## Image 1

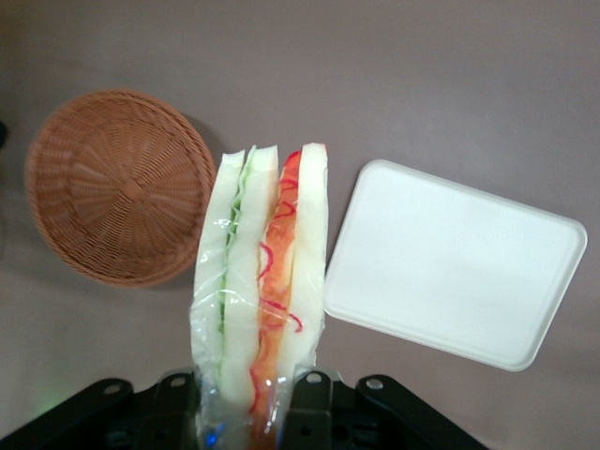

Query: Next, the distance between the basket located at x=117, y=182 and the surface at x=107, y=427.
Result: 55.6 cm
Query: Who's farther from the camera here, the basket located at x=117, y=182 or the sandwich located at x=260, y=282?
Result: The basket
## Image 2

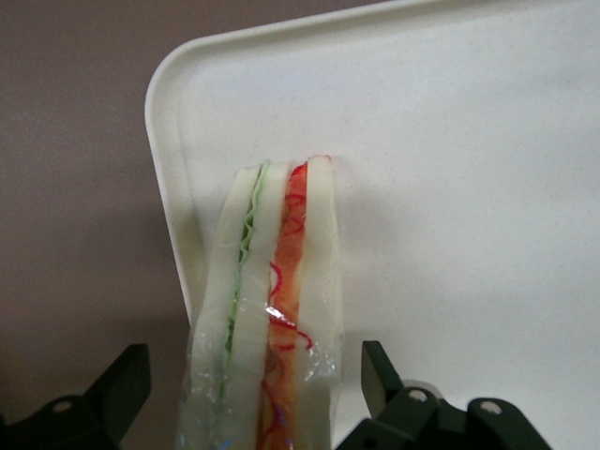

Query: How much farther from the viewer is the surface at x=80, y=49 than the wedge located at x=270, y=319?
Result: 5.4 cm
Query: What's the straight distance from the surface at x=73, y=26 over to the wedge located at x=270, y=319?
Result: 18.3 cm
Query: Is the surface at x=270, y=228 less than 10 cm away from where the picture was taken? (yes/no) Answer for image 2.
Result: No
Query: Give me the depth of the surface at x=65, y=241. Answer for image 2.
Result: 21.5 cm
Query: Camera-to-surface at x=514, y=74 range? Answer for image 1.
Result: 54.8 cm
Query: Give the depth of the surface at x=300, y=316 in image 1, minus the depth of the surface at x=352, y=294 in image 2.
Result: -7.3 cm
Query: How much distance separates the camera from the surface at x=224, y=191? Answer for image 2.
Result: 19.3 cm
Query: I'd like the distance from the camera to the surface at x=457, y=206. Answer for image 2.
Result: 18.0 cm
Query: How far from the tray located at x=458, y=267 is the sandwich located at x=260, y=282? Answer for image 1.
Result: 54.3 cm
